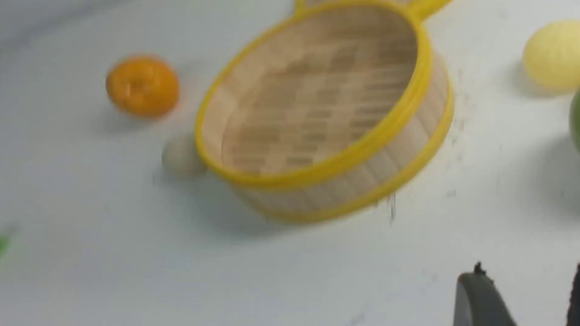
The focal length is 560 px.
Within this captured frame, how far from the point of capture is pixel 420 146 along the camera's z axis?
1.373ft

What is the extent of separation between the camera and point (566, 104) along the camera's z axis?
0.394m

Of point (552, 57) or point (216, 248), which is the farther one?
point (216, 248)

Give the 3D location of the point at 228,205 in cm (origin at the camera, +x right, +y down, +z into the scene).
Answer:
(-5.7, 4.0, 51.9)

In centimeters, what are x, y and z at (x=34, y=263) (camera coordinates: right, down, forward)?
(-28.4, 11.3, 63.0)

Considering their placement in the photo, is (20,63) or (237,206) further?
(20,63)

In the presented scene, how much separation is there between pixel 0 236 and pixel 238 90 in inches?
14.89

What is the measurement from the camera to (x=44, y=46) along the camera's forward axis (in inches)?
41.31

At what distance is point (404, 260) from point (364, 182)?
0.217 feet

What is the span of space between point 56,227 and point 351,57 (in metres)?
0.394

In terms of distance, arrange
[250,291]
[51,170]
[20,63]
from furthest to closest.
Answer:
[20,63], [51,170], [250,291]

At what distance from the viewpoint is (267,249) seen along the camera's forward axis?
0.460 metres

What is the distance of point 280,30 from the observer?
1.821ft

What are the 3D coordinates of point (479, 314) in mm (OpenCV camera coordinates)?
(32, 26, 92)

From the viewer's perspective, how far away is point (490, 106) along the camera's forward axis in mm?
430

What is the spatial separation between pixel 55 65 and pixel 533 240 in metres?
0.846

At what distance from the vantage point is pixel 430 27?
0.522 metres

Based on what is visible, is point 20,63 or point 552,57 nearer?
point 552,57

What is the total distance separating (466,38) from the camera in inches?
19.26

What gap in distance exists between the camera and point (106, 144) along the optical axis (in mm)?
710

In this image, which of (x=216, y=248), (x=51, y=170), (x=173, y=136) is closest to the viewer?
(x=216, y=248)

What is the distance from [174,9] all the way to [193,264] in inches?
19.19

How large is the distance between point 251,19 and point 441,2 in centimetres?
27.0
